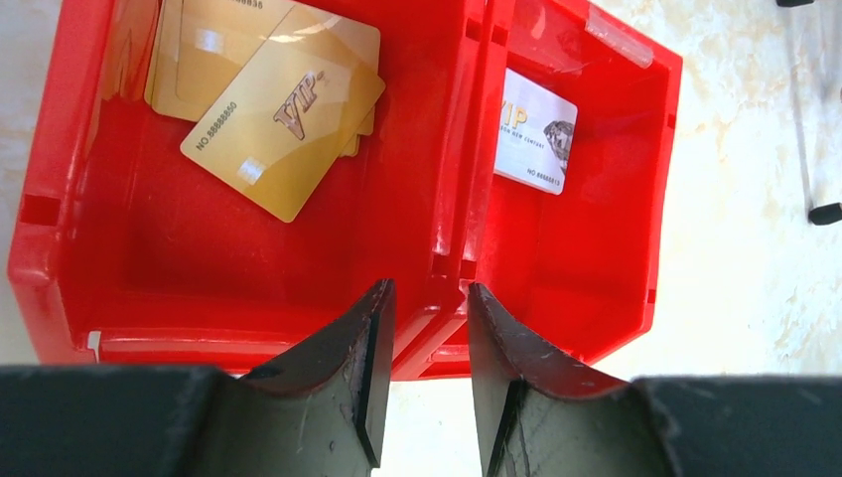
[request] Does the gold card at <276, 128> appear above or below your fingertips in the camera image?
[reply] above
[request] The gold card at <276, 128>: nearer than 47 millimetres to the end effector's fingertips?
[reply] no
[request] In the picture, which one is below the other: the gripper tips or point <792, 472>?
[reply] point <792, 472>
